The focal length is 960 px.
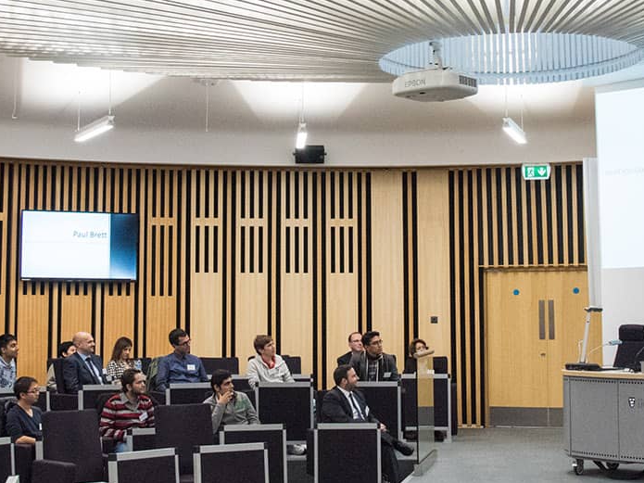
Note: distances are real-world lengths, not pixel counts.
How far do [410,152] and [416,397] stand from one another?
536 cm

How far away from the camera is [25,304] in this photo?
14022mm

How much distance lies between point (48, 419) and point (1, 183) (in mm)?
8017

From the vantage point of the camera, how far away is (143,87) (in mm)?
12438

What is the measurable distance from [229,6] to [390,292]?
8.46 metres

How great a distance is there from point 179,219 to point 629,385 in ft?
27.8

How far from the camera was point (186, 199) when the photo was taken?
49.5 feet

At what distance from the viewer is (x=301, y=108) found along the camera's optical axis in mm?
13452

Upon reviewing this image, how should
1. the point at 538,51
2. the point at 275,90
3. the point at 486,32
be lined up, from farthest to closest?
the point at 275,90 → the point at 538,51 → the point at 486,32

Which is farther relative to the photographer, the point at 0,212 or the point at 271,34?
the point at 0,212

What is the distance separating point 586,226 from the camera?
13994 mm

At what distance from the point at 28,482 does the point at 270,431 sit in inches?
74.5

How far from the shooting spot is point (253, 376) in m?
9.70

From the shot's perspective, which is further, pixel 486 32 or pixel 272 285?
pixel 272 285

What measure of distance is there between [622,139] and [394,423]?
16.7ft

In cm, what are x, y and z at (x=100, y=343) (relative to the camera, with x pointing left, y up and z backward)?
(337, -156, -1444)

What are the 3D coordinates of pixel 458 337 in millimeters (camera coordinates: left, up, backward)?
(-2122, -1517, -14868)

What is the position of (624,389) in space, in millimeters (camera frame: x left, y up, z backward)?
(-2643, -1305, -8318)

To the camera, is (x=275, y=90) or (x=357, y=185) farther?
(x=357, y=185)

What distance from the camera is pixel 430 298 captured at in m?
15.0

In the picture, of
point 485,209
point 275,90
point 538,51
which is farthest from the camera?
point 485,209

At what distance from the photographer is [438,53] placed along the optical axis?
8477 mm

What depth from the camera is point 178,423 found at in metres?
7.49
